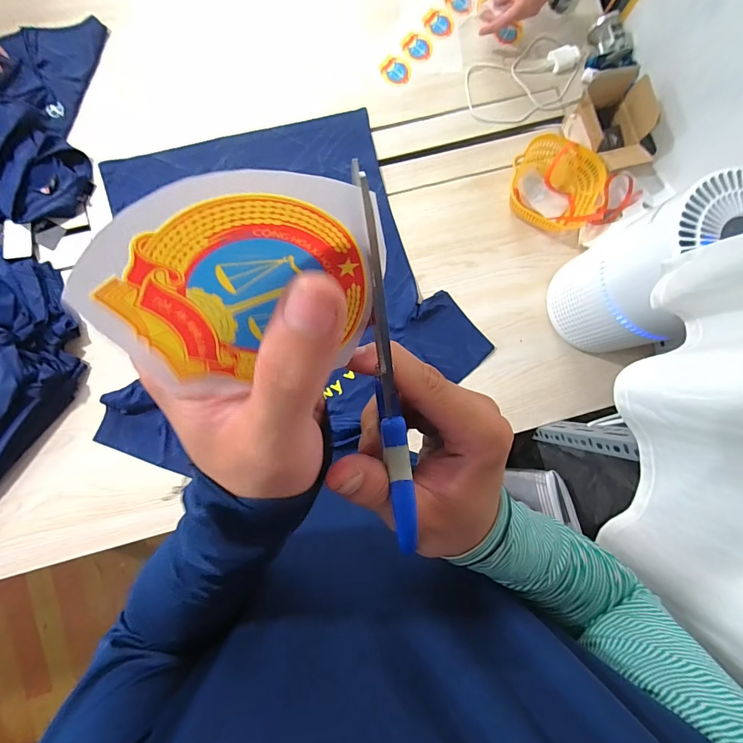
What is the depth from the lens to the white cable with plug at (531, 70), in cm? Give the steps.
Opposite edges: (466, 106), (583, 55)
Actual size across the view ~ 26.6 cm
Size in pixels = sqrt((583 - 466)**2 + (106 - 55)**2) = 128 px
Focal length ~ 370 px
Distance = focal length * actual size / size in pixels = 370 * 26.6 / 128 = 76.9 cm
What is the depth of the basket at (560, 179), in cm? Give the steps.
Opposite edges: (556, 133), (556, 233)
Actual size across the view ~ 19.9 cm
Size in pixels = 233 - 133 = 100 px
Distance = focal length * actual size / size in pixels = 370 * 19.9 / 100 = 73.6 cm
